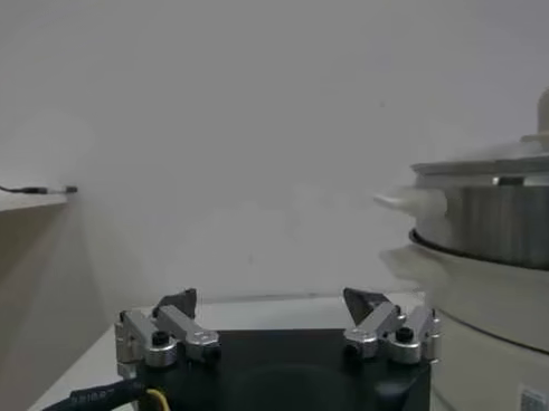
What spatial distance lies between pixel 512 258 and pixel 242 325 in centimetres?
38.2

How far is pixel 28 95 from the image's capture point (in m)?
0.63

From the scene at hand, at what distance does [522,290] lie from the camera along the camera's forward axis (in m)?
0.25

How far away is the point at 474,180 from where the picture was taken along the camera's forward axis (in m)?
0.27

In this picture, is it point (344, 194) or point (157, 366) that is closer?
point (157, 366)

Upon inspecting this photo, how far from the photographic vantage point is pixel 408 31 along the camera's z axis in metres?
0.62

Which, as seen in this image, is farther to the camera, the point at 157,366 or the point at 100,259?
the point at 100,259

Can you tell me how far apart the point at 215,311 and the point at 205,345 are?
0.47m

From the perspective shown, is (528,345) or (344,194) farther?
(344,194)

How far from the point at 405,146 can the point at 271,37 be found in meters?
0.29

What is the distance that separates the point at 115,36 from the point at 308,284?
550mm

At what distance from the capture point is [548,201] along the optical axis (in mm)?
235

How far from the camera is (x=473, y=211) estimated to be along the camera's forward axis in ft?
0.90

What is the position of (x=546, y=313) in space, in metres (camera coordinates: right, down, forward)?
(0.174, 0.069, 0.245)

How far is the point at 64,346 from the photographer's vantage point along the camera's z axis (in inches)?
26.35

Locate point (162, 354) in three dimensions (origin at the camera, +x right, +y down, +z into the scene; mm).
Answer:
(-47, 62, 150)

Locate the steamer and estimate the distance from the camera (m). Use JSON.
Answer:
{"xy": [517, 225], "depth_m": 0.249}

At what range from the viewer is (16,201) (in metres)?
0.51
